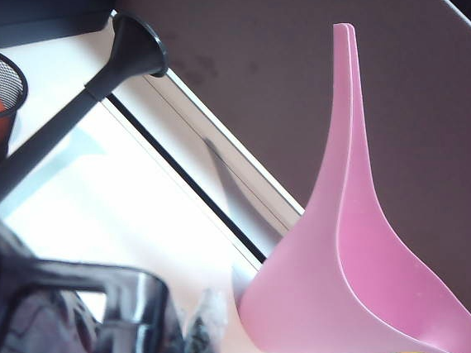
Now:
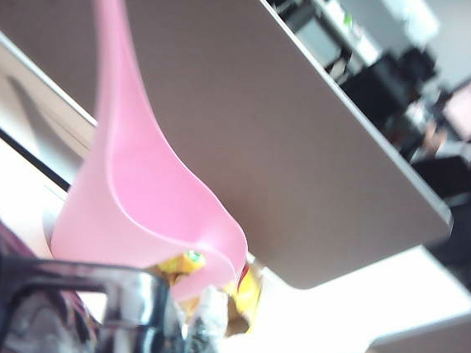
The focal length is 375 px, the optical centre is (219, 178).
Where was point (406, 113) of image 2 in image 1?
out of view
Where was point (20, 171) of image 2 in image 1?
[213, 230]
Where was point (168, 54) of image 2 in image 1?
[371, 116]
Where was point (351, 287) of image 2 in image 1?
out of view
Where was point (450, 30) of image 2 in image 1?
out of view
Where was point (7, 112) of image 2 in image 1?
[203, 172]
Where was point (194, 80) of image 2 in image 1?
[398, 143]
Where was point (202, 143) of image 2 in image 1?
[397, 211]
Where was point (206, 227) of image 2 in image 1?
[432, 318]
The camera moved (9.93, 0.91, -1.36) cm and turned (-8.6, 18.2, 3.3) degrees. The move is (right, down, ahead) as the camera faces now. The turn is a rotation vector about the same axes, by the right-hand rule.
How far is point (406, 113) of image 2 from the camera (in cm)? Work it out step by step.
Same point in image 1: out of view, so can't triangulate
Depth ≈ 293.7 cm
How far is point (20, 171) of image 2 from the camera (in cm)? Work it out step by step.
Same point in image 1: (213, 230)
Lens distortion: small
Without the rotation = (213, 230) rotated by (8.6, -18.2, -3.3) degrees = (91, 178)
Parallax in x = 91 − 20 = 71 px
Pixels from centre = 91 − 219 = -128 px
Depth = (focal length × move right − pixels from centre × move ahead) / parallax = (375 × 9.93 − (-128) × (-1.36)) / 71 = (3723.75 − 174.08) / 71 = 3549.67 / 71 = 50.0 cm
